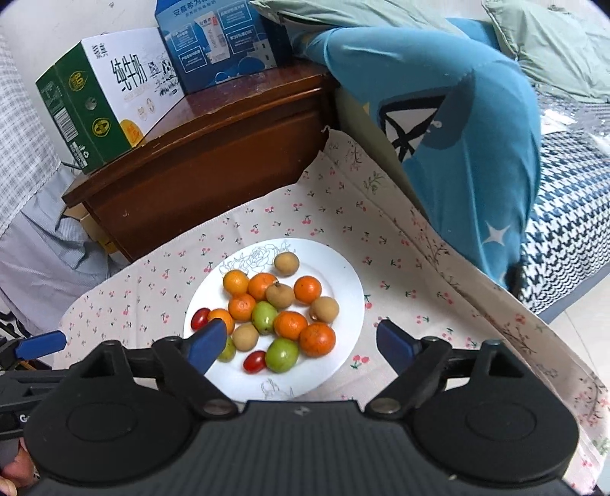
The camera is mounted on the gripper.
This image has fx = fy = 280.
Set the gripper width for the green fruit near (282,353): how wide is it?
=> 0.029 m
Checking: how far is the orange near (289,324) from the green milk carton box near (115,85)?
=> 0.422 m
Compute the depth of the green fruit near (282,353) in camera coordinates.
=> 0.246 m
